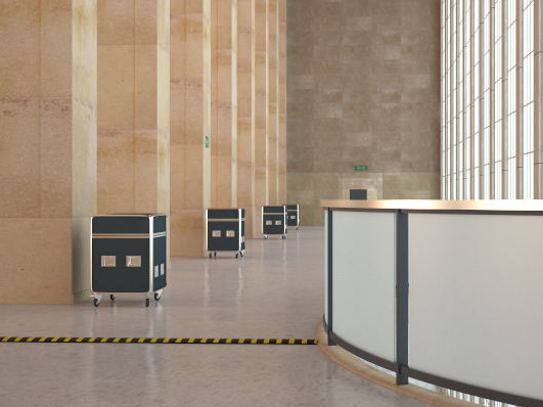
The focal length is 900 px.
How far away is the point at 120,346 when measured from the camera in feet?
36.3

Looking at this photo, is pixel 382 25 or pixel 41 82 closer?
pixel 41 82

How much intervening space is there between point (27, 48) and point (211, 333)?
262 inches

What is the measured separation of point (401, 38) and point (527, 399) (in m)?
56.9

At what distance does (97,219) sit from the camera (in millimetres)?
15126

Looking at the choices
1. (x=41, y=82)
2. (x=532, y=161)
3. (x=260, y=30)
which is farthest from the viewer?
(x=260, y=30)

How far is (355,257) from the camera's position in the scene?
9.61 metres

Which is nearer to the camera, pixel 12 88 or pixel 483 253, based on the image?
pixel 483 253

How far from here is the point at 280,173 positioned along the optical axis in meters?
61.6

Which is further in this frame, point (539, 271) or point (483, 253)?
point (483, 253)

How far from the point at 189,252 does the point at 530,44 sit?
43.7 feet

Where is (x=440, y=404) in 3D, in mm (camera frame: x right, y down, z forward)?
(1457, 1733, 7754)

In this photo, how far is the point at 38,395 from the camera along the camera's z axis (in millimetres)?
8312

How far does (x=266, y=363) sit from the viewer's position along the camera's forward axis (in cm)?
982

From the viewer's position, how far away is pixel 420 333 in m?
8.20

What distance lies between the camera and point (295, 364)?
9742 millimetres

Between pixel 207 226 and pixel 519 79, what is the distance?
491 inches

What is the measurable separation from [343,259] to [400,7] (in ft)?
178

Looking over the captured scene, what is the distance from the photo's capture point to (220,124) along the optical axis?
3534cm

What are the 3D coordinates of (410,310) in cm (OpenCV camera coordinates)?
(129, 99, 836)

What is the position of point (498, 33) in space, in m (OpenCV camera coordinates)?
(9.42, -7.06, 37.12)

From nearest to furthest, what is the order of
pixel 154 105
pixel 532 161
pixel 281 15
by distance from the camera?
pixel 154 105, pixel 532 161, pixel 281 15

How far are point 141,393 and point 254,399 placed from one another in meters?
1.08
